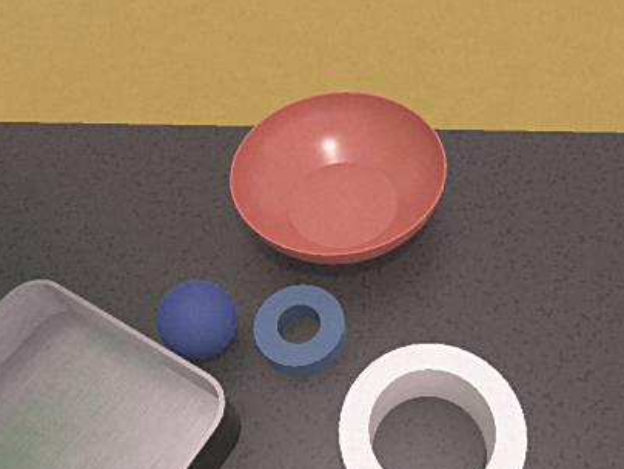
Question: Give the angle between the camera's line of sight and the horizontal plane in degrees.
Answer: 53

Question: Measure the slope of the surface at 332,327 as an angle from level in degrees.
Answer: 0

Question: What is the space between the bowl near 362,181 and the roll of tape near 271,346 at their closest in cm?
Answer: 2

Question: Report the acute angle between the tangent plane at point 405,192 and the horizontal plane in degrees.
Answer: 32

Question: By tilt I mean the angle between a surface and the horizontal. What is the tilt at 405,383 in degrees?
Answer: 90

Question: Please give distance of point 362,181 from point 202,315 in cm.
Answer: 19

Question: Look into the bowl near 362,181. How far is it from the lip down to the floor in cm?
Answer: 5

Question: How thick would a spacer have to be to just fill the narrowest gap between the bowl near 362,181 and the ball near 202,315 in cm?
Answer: 5

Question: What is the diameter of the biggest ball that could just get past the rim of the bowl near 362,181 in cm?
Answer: 17

